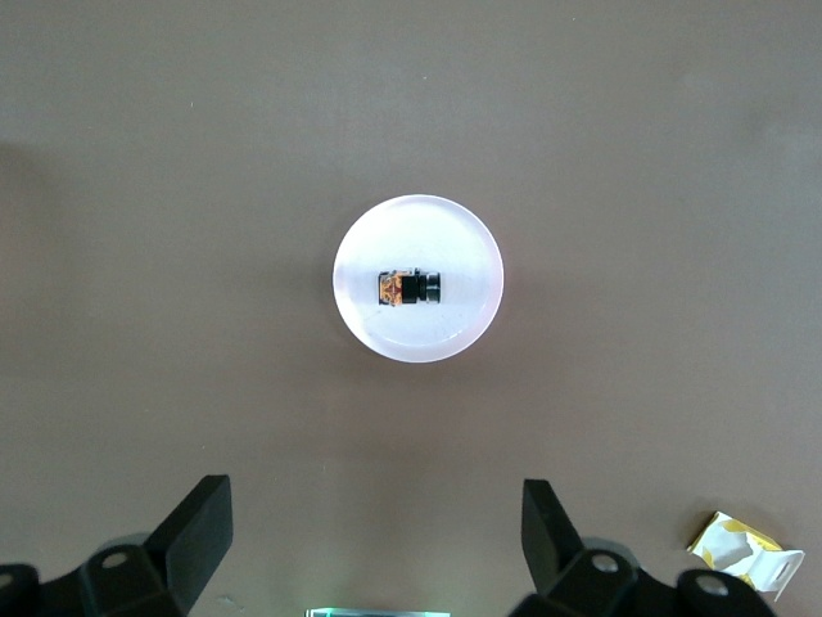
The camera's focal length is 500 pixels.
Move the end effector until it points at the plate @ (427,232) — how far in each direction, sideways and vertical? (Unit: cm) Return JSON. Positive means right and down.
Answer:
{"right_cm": 2.9, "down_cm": -10.1}
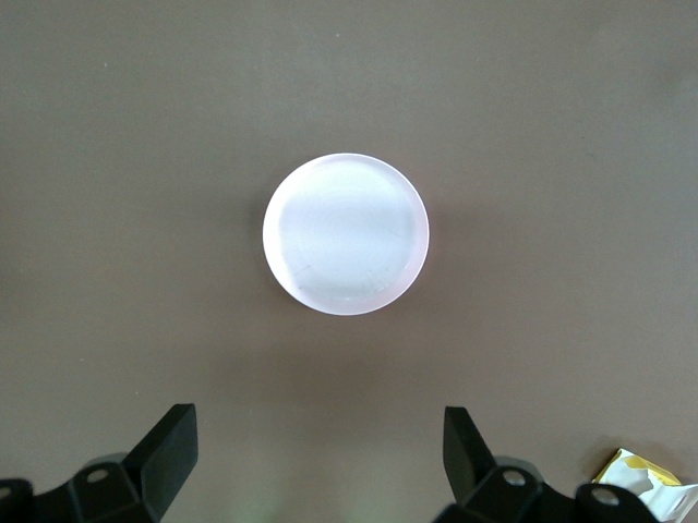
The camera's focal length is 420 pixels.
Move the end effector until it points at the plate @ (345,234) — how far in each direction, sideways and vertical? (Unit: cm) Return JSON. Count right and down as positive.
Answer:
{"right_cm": 0.6, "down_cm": -5.5}
